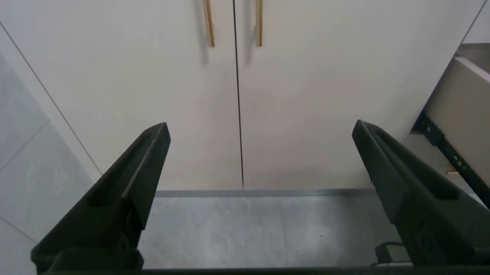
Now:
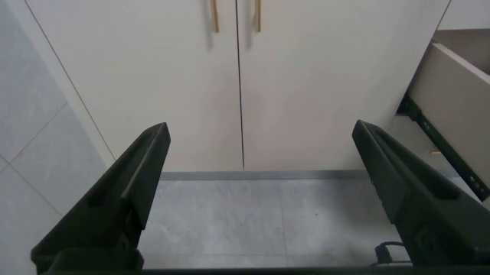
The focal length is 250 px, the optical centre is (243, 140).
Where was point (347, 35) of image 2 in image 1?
[360, 49]
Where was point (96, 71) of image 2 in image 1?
[78, 88]
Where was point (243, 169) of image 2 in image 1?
[242, 187]
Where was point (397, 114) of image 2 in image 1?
[413, 132]
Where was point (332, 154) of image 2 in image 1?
[339, 173]
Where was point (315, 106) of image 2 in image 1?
[321, 124]
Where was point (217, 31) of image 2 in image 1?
[212, 45]
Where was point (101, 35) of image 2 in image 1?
[81, 49]
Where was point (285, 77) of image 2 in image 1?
[290, 94]
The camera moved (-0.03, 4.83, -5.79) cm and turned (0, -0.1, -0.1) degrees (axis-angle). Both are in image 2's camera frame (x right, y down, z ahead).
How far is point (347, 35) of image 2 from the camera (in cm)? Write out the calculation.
Match in image 1: (360, 49)
Lens distortion: small
Corrected for the turn = (360, 49) rotated by (0, 0.1, 0.1) degrees = (361, 49)
Disparity in x = 361 - 347 = 14 px
Pixels from centre = 361 - 243 = 118 px
Depth = (focal length · move right - pixels from centre · move ahead) / disparity = (250 · (-0.03) - 118 · (-5.79)) / 14 = (-7.5 - (-683.22)) / 14 = 675.72 / 14 = 48.3 cm
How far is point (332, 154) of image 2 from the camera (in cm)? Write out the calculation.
Match in image 1: (339, 173)
Lens distortion: small
Corrected for the turn = (339, 173) rotated by (0, 0.1, 0.1) degrees = (339, 173)
Disparity in y = 173 - 154 = 19 px
Pixels from centre = 173 - 140 = 33 px
Depth = (focal length · move down - pixels from centre · move ahead) / disparity = (250 · 4.83 - 33 · (-5.79)) / 19 = (1207.5 - (-191.07)) / 19 = 1398.57 / 19 = 73.6 cm
